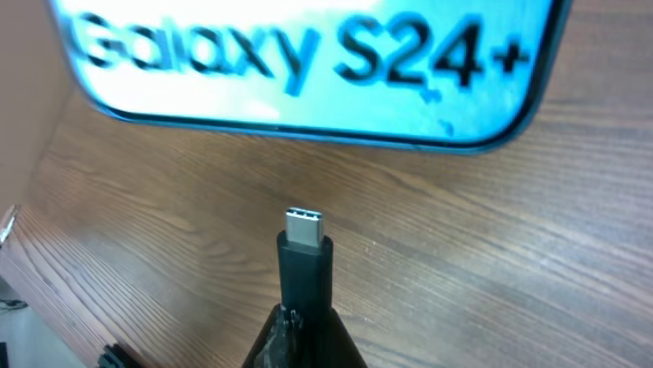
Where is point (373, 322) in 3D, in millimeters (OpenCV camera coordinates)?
(49, 145, 391)

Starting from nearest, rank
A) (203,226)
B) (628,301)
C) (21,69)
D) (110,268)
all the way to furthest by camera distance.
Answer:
(628,301) → (203,226) → (110,268) → (21,69)

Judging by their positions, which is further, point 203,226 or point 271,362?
point 203,226

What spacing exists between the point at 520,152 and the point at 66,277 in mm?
699

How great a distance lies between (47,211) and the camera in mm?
676

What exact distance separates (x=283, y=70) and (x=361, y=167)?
1.281 feet

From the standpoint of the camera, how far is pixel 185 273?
508 mm

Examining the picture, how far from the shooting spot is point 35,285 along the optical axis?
2.096ft

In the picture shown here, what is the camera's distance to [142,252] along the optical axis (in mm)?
551

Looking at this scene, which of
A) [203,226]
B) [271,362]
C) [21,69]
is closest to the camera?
[271,362]

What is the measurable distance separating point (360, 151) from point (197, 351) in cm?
32.6

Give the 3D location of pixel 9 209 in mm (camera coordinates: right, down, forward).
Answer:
(-630, 50, 717)

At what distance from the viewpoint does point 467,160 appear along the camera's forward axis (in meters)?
0.393

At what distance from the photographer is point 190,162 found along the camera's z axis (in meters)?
0.554

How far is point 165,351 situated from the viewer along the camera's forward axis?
1.612ft

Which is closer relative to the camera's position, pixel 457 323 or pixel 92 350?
pixel 457 323

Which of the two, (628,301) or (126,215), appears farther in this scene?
(126,215)

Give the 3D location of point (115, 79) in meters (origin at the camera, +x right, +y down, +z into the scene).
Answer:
(-0.033, -0.016, 0.057)

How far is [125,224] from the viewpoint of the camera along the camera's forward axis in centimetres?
58.1

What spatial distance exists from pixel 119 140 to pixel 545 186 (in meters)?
0.635

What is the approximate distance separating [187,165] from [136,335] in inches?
9.97

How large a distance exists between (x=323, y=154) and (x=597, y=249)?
0.291 m

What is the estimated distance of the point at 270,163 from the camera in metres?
0.494
